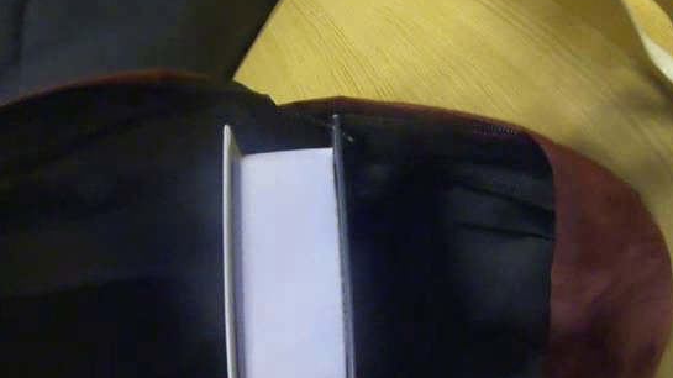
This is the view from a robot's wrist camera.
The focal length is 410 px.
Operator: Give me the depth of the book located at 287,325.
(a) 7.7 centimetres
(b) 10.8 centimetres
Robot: b
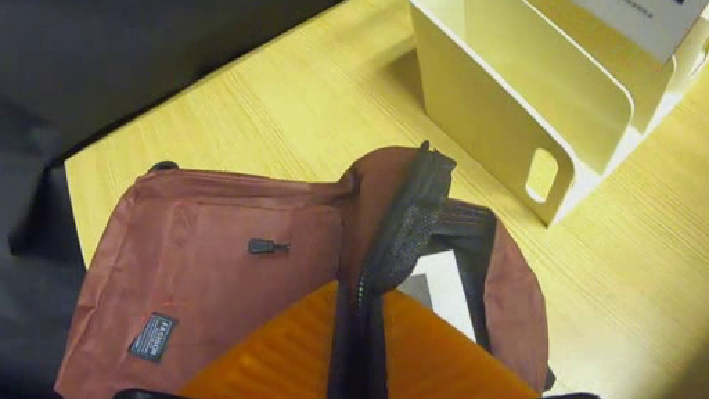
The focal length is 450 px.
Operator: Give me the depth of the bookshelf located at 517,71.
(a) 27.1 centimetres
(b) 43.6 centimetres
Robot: b
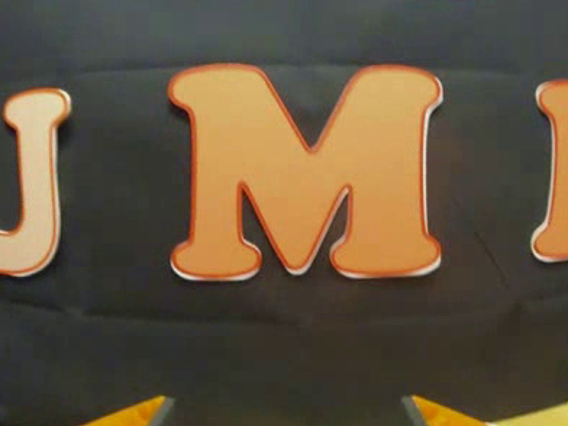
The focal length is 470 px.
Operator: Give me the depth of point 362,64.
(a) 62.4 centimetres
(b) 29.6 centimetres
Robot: a
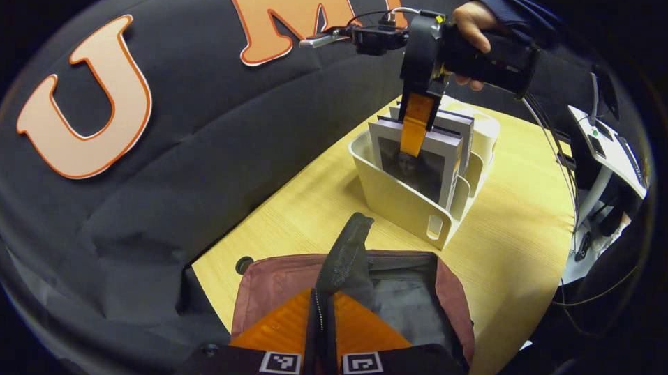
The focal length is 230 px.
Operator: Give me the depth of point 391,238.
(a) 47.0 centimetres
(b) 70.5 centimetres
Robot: a
